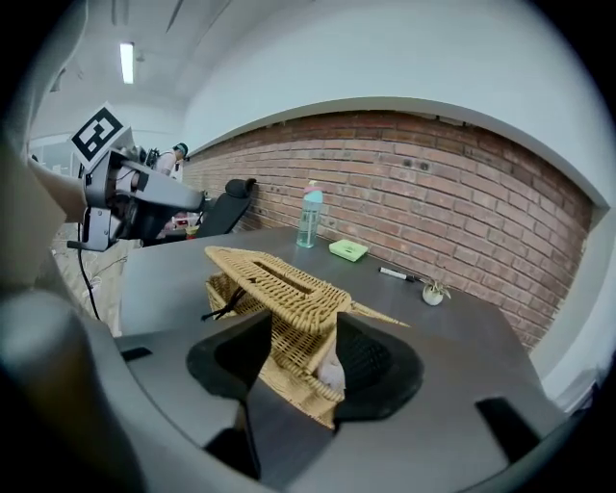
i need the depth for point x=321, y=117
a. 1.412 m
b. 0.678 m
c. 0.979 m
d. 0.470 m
b
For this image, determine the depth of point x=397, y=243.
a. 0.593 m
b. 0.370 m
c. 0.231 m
a
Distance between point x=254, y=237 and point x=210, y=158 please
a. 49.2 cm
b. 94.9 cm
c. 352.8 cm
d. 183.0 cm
d
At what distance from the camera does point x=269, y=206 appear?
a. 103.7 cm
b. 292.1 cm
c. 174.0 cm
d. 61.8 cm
a
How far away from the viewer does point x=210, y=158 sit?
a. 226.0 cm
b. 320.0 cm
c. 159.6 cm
c
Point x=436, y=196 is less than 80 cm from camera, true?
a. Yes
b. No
a
